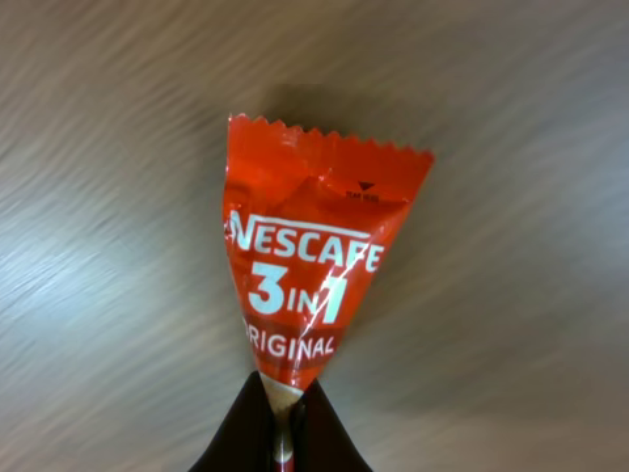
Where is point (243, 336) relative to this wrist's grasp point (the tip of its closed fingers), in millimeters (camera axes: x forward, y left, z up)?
(2, 9, 11)

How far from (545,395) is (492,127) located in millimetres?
65

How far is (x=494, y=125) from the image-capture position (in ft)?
0.277

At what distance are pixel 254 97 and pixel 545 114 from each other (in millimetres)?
56

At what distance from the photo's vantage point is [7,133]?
0.081 m

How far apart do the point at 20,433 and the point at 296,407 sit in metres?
0.081

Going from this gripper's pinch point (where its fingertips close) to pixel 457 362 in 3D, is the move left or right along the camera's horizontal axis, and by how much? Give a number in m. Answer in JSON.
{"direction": "right", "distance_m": 0.040}

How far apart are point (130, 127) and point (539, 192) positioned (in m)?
0.083

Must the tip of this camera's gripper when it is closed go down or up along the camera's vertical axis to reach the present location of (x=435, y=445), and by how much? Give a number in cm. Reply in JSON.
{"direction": "down", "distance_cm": 1.8}

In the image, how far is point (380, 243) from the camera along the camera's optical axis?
75 millimetres

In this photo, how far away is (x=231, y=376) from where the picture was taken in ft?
0.329

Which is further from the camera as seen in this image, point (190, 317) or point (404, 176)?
point (190, 317)

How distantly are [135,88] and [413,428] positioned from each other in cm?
9.9

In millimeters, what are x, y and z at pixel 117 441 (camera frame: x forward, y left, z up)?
(105, 51, -53)

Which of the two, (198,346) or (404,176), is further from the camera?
(198,346)

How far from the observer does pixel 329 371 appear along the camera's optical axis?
0.100 meters

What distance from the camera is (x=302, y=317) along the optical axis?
0.246 ft

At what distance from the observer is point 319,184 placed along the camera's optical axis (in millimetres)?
73

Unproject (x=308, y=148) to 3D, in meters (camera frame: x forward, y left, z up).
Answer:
(0.073, 0.001, 0.015)

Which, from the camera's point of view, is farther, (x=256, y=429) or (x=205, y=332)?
(x=205, y=332)

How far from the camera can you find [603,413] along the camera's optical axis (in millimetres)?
107

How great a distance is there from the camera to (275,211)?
73 millimetres

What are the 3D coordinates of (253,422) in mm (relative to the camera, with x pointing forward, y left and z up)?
(67, 10, -30)

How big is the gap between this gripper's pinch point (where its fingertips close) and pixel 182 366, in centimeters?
2.5
